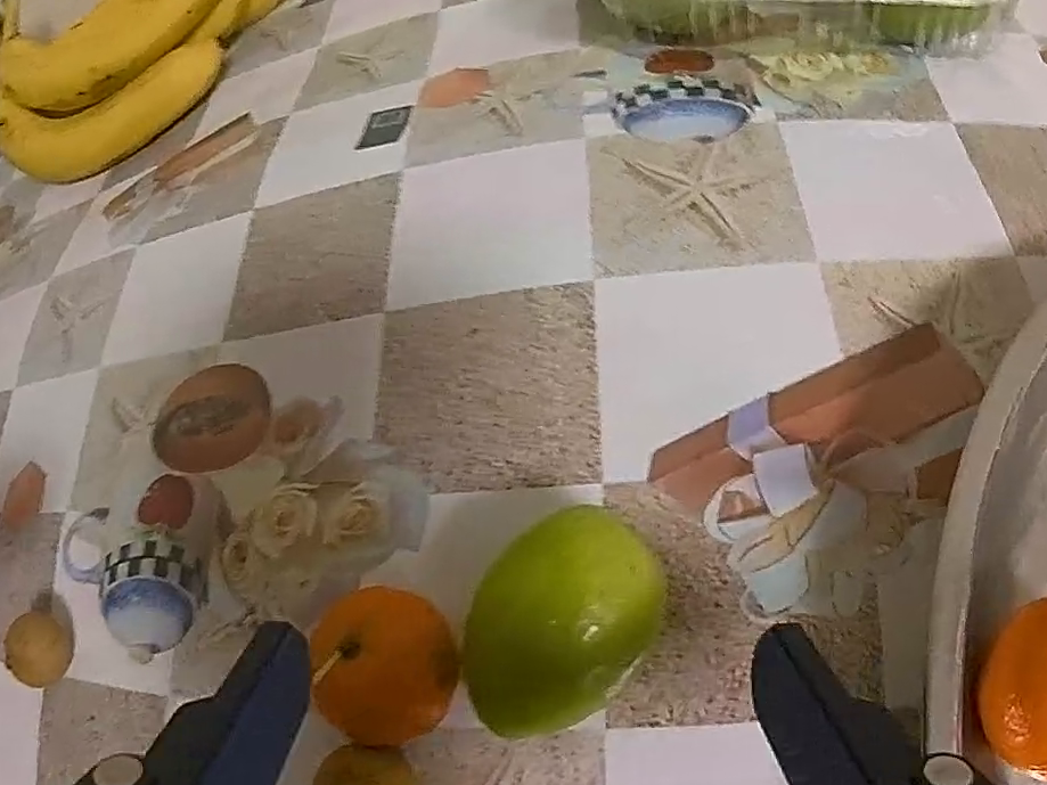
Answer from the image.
the large green fruit at (563, 613) width estimate: 4 centimeters
the large green fruit at (563, 613) depth estimate: 14 centimeters
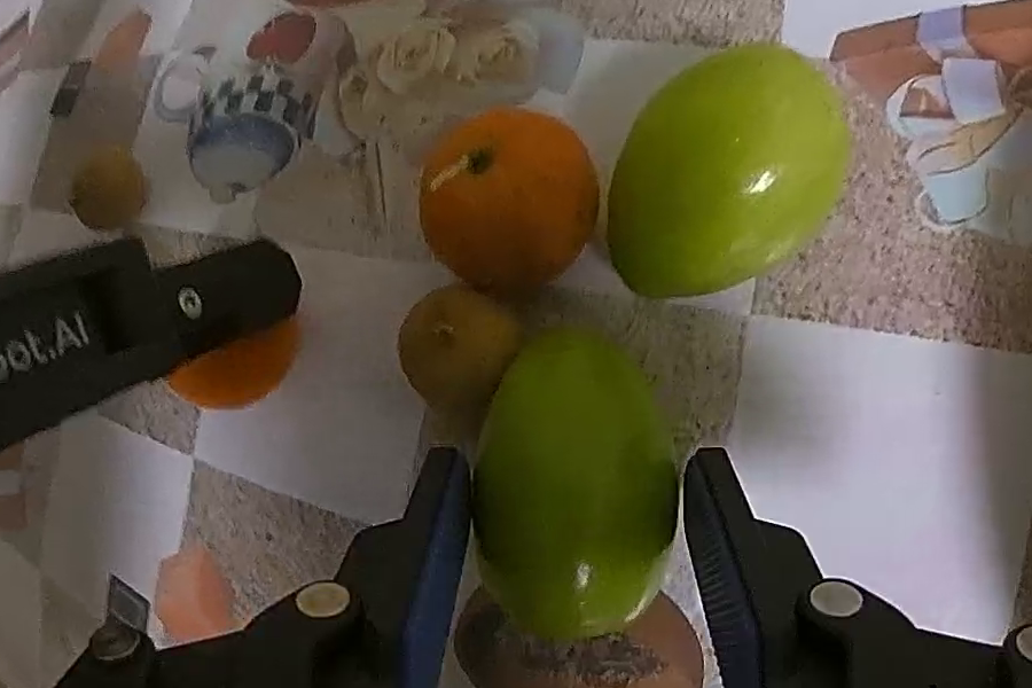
the tangerine at (507, 186) width estimate: 4 centimeters
the green mango at (577, 454) depth estimate: 11 centimeters
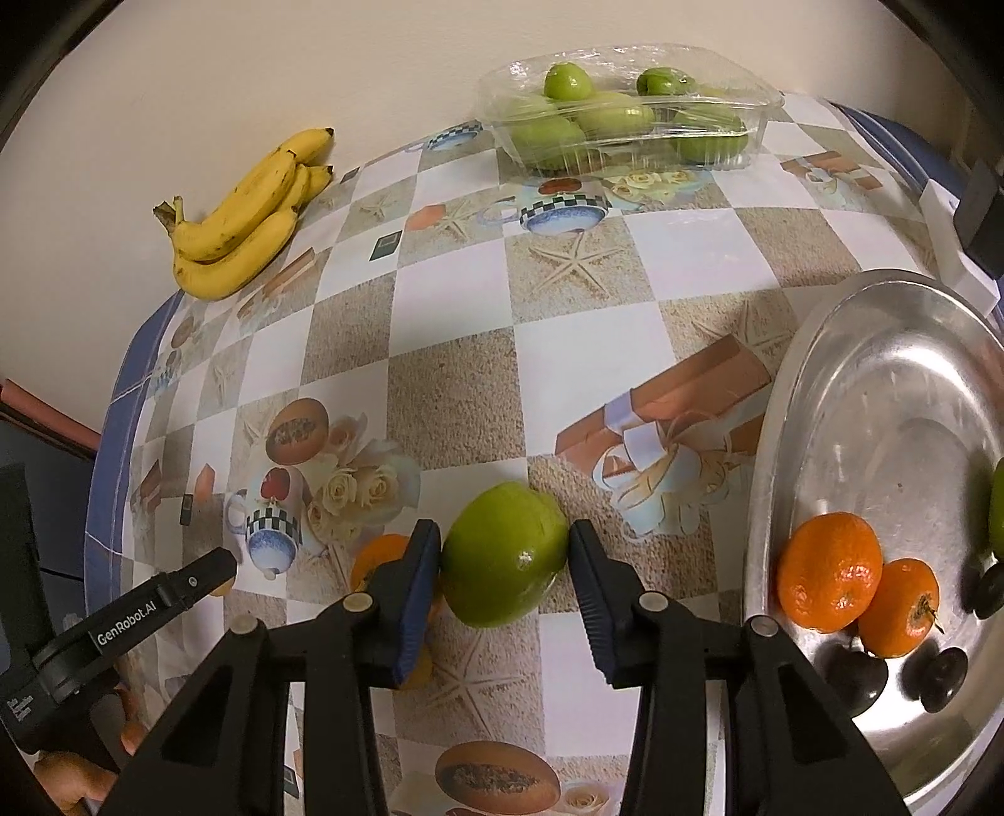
the large green fruit at (507, 545) depth estimate: 11 centimeters
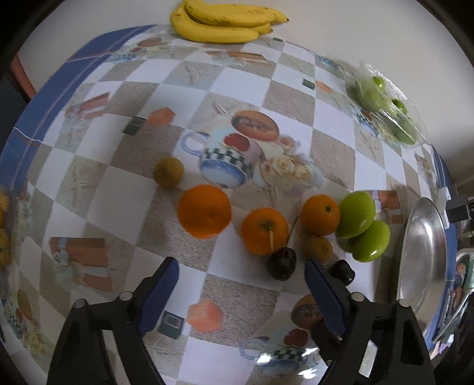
the orange at (204, 213) depth estimate: 12 centimeters
